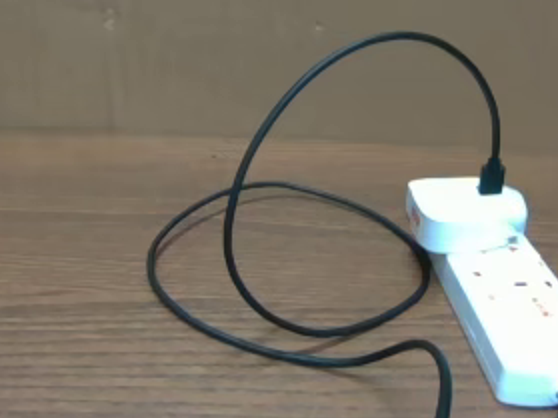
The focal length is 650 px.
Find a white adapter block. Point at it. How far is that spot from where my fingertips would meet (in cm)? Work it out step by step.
Where the fingertips would meet: at (245, 402), depth ≈ 9.5 cm
White adapter block: at (463, 219), depth ≈ 39.6 cm
Ahead = object depth − fingertip depth = 39.6 − 9.5 = 30.1 cm
Right of the fingertips ≈ 13.2 cm
Down from the fingertips ≈ -0.1 cm
Total distance = √(ahead² + right² + down²) = √(30.1² + 13.2² + (-0.1)²) = 32.9 cm
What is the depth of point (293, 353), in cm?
36.1
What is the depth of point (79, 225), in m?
0.485
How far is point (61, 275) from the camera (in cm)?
42.8
